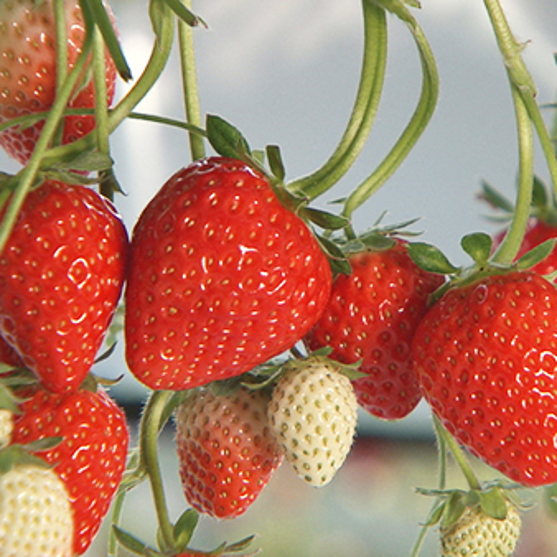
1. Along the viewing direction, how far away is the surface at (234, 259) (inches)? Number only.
10.9
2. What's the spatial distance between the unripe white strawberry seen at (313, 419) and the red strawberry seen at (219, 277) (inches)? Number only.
1.4
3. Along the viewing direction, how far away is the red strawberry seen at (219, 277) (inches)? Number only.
10.9
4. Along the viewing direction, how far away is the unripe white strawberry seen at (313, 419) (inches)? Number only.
11.5
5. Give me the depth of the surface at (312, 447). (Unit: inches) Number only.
11.5
